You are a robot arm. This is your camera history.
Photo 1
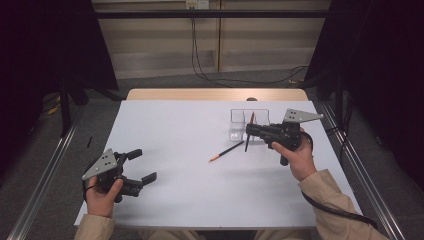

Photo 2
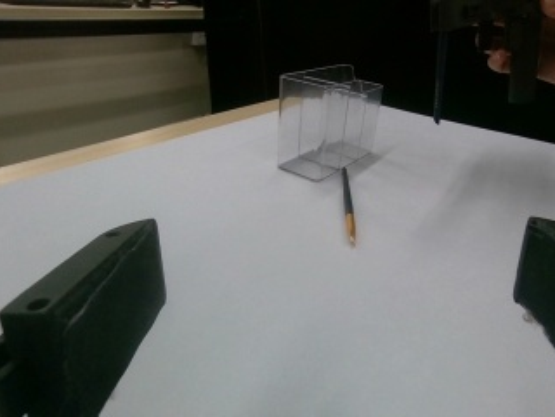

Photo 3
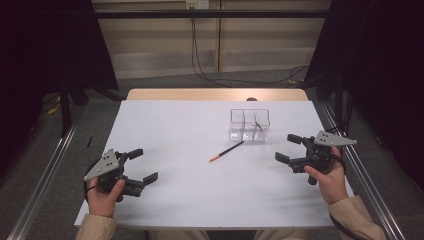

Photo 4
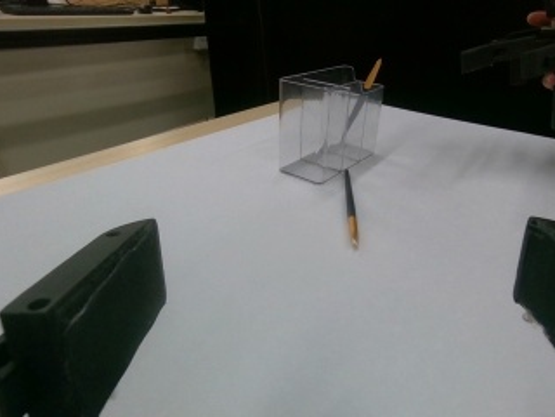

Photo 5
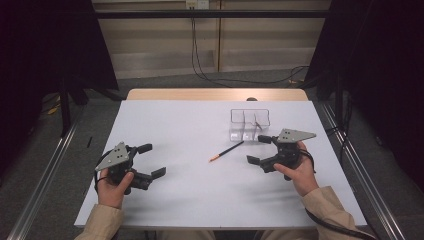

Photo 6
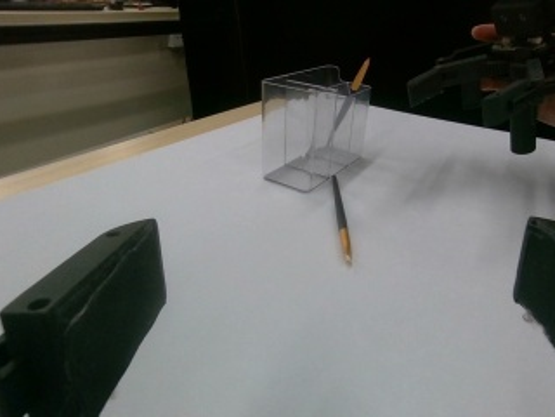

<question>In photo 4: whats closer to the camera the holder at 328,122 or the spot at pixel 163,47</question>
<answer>The holder at 328,122 is the nearer one.</answer>
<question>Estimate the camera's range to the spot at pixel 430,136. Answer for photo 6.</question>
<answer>The spot at pixel 430,136 sits about 524 mm away.</answer>
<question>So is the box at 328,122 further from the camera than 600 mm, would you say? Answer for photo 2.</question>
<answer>Nope.</answer>
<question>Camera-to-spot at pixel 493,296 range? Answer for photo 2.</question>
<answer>Close to 255 mm.</answer>
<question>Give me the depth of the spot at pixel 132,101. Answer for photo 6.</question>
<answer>1651 mm.</answer>
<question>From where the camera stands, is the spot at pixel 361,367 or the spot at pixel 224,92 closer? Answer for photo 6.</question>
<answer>That would be the spot at pixel 361,367.</answer>
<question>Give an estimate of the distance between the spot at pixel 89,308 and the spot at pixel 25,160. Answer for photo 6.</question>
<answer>roughly 1600 mm</answer>
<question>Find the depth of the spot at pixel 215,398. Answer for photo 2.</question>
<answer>186 mm, roughly.</answer>
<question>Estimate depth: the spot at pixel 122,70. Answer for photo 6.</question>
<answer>1570 mm.</answer>
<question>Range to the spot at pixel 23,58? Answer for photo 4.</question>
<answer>It's roughly 1284 mm from the lens.</answer>
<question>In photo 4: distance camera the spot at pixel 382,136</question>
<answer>Close to 531 mm.</answer>
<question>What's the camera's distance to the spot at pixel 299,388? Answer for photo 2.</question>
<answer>It's roughly 192 mm from the lens.</answer>
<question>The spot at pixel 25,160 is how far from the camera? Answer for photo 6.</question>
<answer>About 1399 mm from the camera.</answer>
